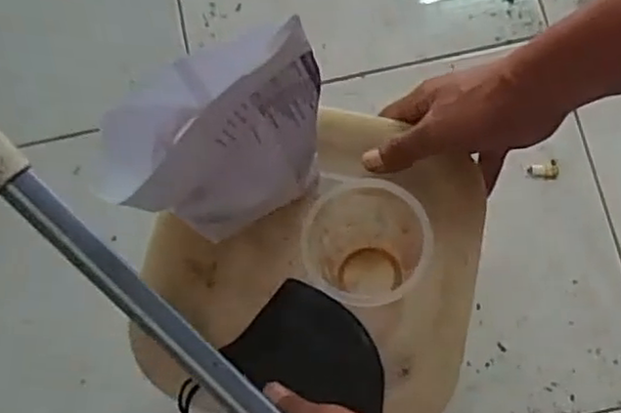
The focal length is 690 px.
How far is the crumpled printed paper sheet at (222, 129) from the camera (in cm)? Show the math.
Endpoints: (217, 44), (217, 240)
Real span ~ 11.3 cm
Span in the image = 240 - 44 = 196 px
Distance from the camera = focal length * real span / span in the image = 690 * 11.3 / 196 = 39.8 cm
